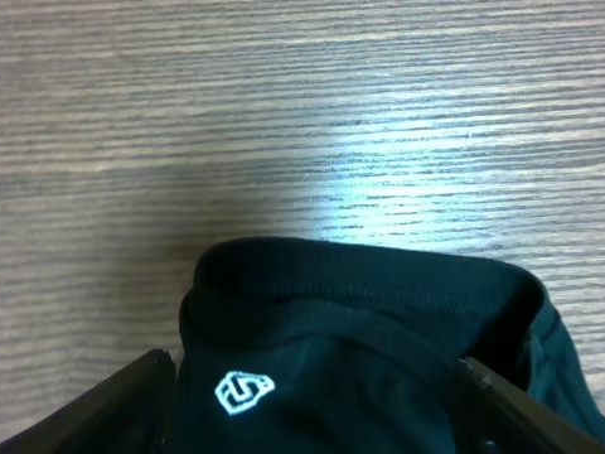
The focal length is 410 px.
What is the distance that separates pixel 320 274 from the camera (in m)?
0.146

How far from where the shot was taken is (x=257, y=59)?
0.152 metres

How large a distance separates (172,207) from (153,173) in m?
0.014

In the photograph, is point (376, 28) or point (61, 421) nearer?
point (61, 421)

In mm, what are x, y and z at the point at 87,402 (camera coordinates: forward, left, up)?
(68, 35, -29)

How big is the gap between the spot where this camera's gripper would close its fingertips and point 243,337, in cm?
4.8

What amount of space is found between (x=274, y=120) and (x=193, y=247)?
55mm

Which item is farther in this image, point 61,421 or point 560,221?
point 560,221

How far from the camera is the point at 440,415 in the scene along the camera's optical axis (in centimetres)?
14.1

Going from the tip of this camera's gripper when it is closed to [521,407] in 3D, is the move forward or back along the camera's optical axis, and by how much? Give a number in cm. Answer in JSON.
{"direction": "back", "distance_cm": 2.9}

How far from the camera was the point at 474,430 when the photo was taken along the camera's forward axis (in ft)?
0.267

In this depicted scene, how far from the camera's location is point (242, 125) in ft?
0.496

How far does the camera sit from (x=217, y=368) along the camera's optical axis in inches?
5.35

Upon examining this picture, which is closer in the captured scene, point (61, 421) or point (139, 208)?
point (61, 421)

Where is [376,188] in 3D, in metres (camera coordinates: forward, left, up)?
(0.152, -0.027, 0.014)

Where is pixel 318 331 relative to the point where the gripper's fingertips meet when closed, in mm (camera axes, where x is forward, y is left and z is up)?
(47, -3, -2)

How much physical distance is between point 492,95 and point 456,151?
2.6cm

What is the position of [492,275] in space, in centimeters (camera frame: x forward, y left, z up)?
(14.8, -7.0, -1.8)

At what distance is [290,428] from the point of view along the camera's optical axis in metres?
0.142

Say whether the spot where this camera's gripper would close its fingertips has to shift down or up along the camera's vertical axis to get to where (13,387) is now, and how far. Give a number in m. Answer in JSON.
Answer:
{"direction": "down", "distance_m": 0.024}

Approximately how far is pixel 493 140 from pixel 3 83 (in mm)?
181

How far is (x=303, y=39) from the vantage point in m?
0.152

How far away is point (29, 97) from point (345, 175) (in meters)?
0.118

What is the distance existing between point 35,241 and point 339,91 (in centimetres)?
12.3

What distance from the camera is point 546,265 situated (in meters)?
0.153
